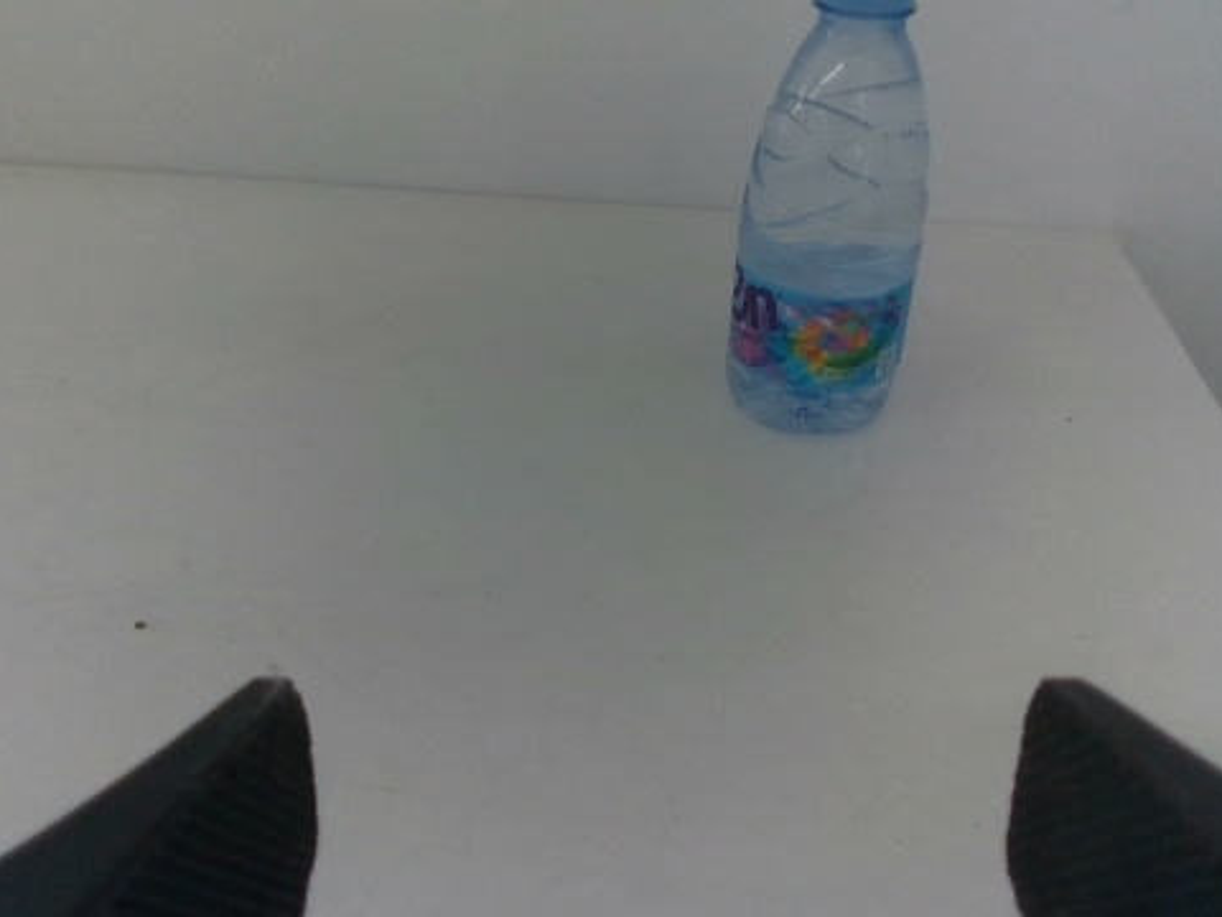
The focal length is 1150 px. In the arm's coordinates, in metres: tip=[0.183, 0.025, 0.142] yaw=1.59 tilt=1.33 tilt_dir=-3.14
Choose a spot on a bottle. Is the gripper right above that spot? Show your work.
Bottle: pixel (833, 215)
Spot straight below the gripper: below the image
Error right in the image ≈ 0.074 m
Error up in the image ≈ 0.288 m
Image right, in the arm's axes = (cos(yaw), sin(yaw)) = (cos(1.59), sin(1.59)) = (-0.019, 1.000)
Image up, in the arm's axes = (-sin(yaw), cos(yaw)) = (-1.000, -0.019)
Move = error right × image right + error up × image up = 0.074 × (-0.019, 1.000) + 0.288 × (-1.000, -0.019) = (-0.289, 0.069) m
New position = tip + move = (0.183, 0.025) + (-0.289, 0.069) = (-0.106, 0.094) m
Length of the move = √((-0.289)² + 0.069²) = 0.297 m
Lined up (within 0.02 m)? 0.297 ≥ 0.02, so no
